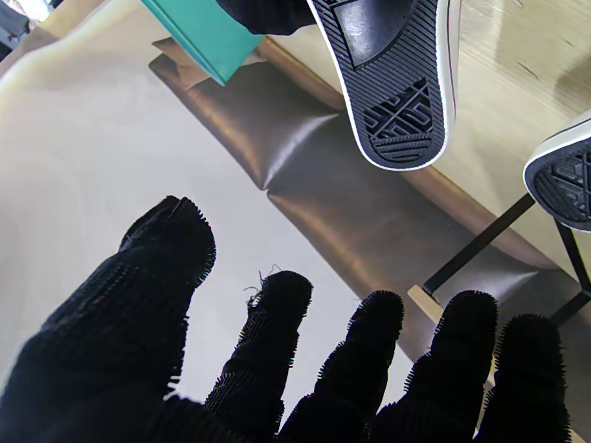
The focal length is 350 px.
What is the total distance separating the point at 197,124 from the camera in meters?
0.70

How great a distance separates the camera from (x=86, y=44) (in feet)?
2.62

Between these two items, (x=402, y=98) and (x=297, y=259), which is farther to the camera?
(x=297, y=259)

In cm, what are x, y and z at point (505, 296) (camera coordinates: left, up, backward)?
(-27.7, -9.9, -45.8)

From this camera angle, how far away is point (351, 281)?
1.767 feet

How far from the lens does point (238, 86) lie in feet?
2.28

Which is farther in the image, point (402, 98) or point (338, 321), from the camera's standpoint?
point (338, 321)

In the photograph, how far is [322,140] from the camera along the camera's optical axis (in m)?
0.62

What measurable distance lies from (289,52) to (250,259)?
15.36 inches

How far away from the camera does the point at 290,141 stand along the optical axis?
63.7cm

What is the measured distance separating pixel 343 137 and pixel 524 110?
0.35 meters

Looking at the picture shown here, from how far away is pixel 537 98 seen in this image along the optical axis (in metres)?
0.26

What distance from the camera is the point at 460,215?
1.667 ft

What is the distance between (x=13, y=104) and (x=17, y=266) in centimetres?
38.1

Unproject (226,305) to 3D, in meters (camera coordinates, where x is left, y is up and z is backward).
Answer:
(0.116, -0.143, -0.597)

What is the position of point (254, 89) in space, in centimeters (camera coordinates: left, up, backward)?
(7.9, 25.0, -68.4)

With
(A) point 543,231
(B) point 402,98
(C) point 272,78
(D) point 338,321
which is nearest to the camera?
(B) point 402,98

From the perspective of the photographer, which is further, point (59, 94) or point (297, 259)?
point (59, 94)

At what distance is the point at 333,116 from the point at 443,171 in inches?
8.51

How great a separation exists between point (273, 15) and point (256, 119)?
46.8 cm

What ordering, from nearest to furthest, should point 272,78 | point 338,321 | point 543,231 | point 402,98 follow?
point 402,98 < point 543,231 < point 338,321 < point 272,78

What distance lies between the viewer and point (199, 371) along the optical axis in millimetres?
576

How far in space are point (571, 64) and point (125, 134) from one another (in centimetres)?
74.6
